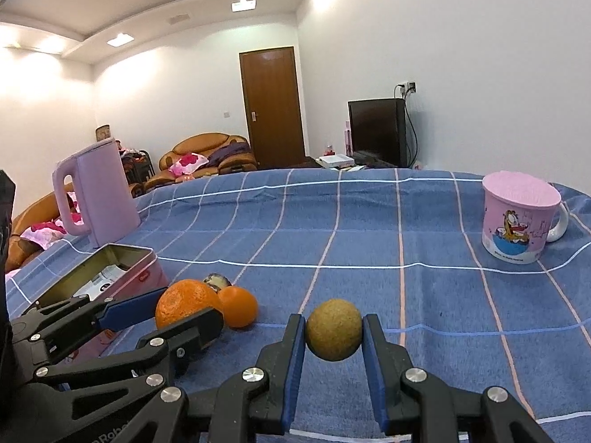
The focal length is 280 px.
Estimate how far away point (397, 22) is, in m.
1.255
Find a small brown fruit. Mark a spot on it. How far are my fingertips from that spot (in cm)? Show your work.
Where the fingertips would meet: at (333, 326), depth ≈ 12.9 cm
Small brown fruit: at (333, 335), depth ≈ 10.8 cm
Forward = object depth - fingertip depth = 10.8 - 12.9 = -2.1 cm
Right of the fingertips ≈ 0.0 cm
Down from the fingertips ≈ -0.2 cm
Distance = √(forward² + right² + down²) = √((-2.1)² + 0.0² + (-0.2)²) = 2.1 cm
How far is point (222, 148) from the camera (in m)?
3.321
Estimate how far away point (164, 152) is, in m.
3.566
